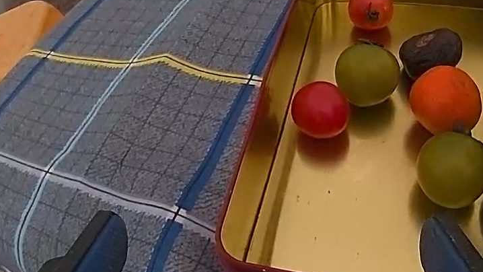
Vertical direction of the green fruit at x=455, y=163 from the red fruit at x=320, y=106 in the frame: down
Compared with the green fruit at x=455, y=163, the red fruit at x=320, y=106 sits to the left in the photo.
